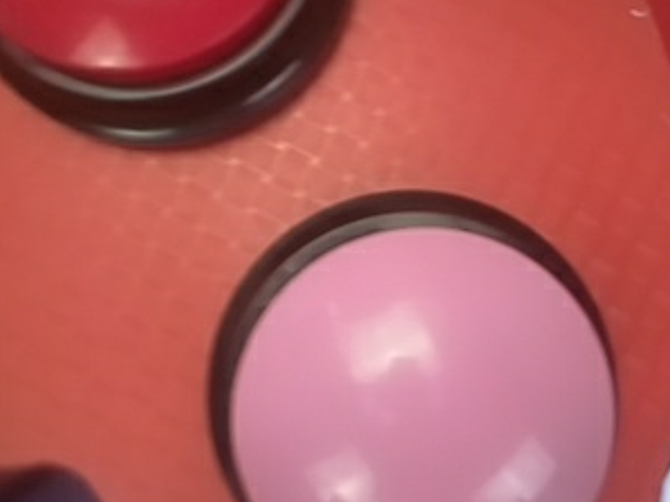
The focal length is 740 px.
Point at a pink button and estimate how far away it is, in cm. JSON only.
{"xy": [417, 408], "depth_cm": 13.3}
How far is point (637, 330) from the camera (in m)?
0.173
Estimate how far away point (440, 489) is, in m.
0.133
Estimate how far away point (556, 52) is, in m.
0.175
